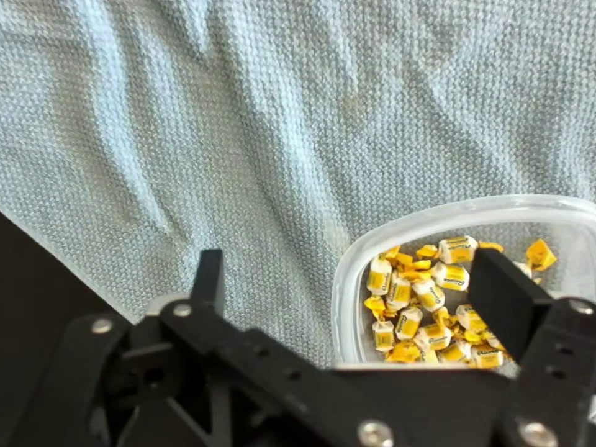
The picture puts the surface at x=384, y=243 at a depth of 27 cm.
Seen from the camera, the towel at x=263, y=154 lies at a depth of 30 cm.
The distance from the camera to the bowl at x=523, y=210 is 26 cm.
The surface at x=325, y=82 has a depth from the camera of 29 cm.
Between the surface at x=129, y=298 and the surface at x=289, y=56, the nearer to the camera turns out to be the surface at x=289, y=56.
